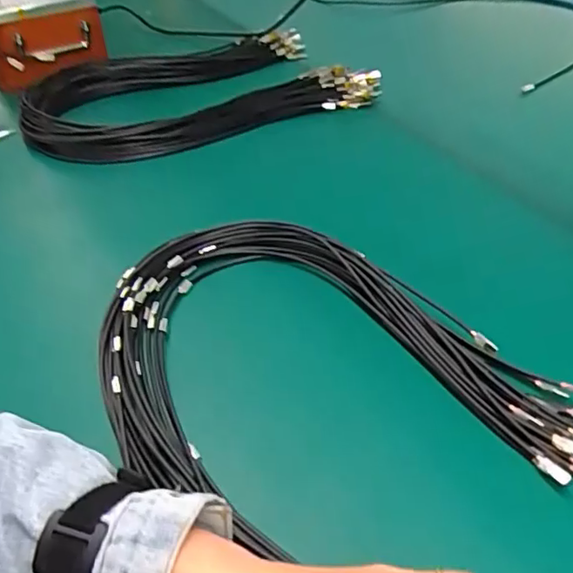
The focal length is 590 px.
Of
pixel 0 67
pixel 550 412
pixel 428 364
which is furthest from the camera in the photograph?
pixel 0 67

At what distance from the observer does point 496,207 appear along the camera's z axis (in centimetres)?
104.1

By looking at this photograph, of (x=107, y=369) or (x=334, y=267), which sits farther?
(x=334, y=267)

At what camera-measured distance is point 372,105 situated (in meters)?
0.86

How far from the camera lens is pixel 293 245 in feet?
1.86

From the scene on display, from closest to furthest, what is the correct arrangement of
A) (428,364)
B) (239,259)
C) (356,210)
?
(428,364) → (239,259) → (356,210)

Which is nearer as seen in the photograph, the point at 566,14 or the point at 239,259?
the point at 239,259

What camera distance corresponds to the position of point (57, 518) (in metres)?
0.31

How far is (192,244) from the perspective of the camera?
577mm

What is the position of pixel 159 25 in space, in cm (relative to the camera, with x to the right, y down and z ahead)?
(-23.8, -48.9, 111.1)

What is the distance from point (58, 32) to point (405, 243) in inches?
27.04

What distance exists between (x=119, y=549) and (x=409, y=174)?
0.81m

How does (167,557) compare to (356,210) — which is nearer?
(167,557)

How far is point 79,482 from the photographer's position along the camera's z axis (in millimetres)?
326

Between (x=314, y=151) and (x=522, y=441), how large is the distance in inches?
24.59

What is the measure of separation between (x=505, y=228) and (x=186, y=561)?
3.101 ft

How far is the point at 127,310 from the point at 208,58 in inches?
23.91

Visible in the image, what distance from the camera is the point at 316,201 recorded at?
1.06 metres

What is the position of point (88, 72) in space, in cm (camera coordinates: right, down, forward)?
(-30.0, -32.4, 89.7)

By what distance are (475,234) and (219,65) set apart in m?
0.55

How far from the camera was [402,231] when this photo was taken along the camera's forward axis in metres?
1.11

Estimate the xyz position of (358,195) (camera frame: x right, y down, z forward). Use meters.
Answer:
(0.126, -0.159, 1.038)

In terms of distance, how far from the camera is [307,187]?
1.03 m
